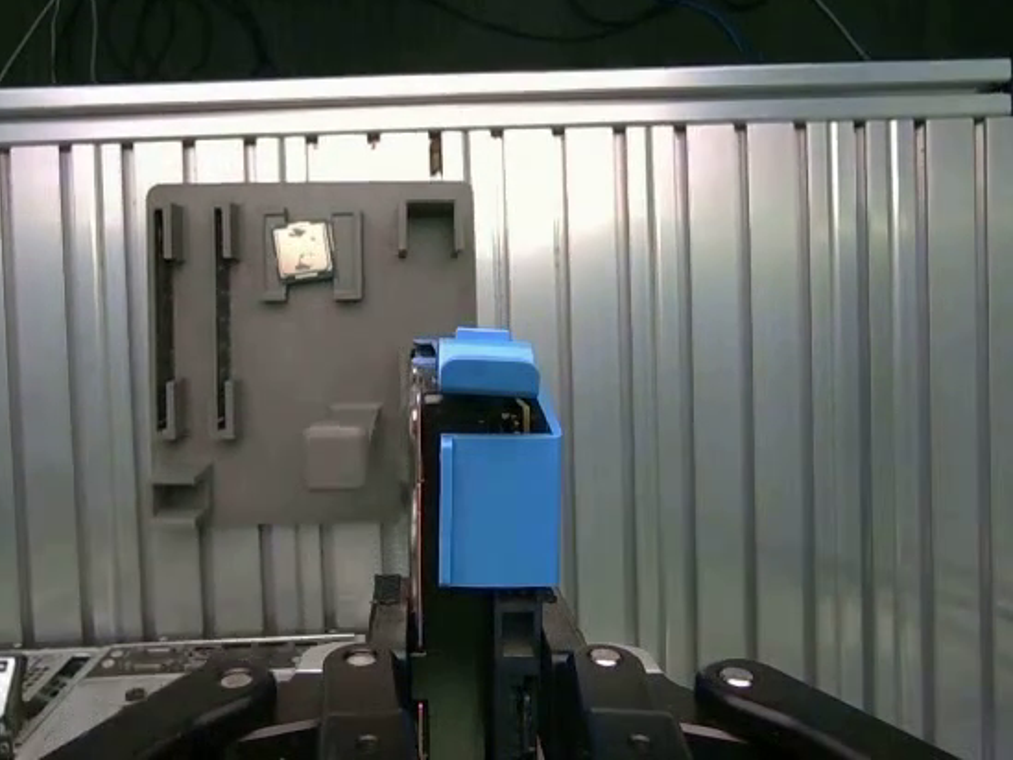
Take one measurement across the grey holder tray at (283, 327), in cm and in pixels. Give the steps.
Physical size ~ 21.7 cm
Edges: (311, 183), (311, 521)
Size in the image = 521 - 183 = 338 px
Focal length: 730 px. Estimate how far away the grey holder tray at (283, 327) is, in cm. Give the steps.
Distance from the camera = focal length * physical size / size in the image = 730 * 21.7 / 338 = 46.9 cm
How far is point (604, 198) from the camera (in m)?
0.47
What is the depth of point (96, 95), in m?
0.47
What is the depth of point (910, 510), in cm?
48.3
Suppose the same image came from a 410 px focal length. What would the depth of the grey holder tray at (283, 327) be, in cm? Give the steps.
Distance from the camera = focal length * physical size / size in the image = 410 * 21.7 / 338 = 26.3 cm
